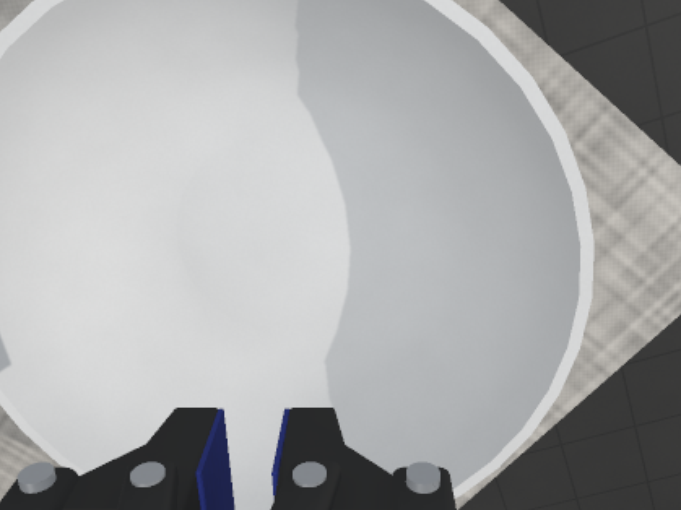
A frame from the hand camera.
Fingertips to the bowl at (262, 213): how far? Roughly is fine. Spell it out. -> Nine centimetres
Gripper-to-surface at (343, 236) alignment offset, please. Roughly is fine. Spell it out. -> One centimetre right and one centimetre up
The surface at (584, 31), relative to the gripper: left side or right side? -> Right
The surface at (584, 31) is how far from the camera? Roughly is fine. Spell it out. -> Seventeen centimetres
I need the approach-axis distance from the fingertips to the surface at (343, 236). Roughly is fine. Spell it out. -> Nine centimetres
